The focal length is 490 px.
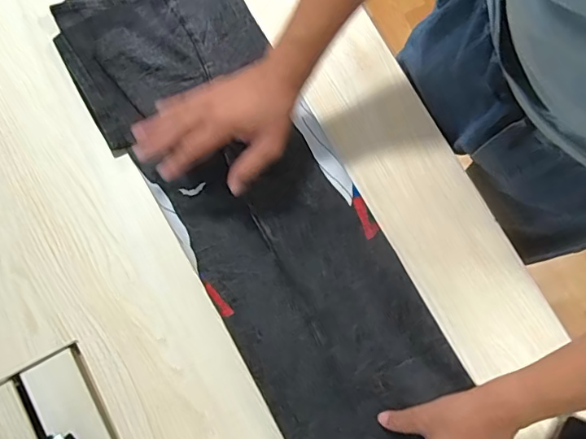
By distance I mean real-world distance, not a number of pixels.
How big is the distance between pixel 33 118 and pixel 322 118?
1.237 ft

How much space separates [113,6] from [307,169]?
1.114 ft

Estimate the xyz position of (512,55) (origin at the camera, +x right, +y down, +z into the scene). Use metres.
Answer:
(0.201, -0.151, 0.456)

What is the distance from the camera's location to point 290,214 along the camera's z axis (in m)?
0.611

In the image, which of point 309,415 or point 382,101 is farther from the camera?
point 382,101

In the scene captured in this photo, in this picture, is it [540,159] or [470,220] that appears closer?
[540,159]

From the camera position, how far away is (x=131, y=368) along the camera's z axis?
577mm

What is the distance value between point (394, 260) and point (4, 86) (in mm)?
553

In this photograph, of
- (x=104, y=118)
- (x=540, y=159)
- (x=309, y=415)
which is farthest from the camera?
(x=104, y=118)

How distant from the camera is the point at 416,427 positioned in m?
0.510

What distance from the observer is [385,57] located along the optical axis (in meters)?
0.656

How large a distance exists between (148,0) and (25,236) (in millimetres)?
345

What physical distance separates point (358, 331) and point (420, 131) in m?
0.268

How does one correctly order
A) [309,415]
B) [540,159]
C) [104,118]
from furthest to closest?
[104,118] → [309,415] → [540,159]

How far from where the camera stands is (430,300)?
0.616m

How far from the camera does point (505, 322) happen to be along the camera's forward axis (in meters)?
0.600

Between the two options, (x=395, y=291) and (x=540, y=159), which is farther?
(x=395, y=291)

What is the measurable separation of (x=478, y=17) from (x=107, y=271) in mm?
500

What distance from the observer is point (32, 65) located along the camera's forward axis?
652mm

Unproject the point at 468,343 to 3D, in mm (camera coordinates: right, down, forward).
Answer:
(209, 148, 595)

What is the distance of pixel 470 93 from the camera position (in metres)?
0.547

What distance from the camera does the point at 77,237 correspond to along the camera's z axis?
603 millimetres

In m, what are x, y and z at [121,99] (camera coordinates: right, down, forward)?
(-0.220, -0.154, 0.630)
